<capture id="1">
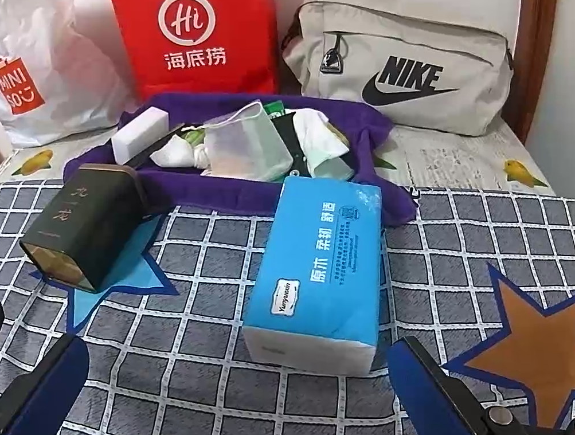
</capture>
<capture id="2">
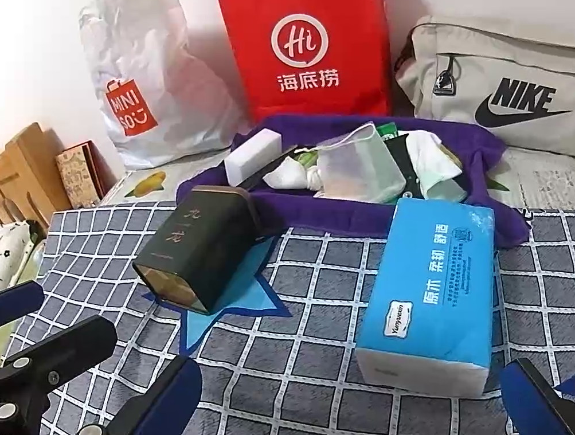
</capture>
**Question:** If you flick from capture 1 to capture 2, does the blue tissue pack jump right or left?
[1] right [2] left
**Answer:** 1

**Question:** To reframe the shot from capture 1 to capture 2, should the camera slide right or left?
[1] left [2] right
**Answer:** 1

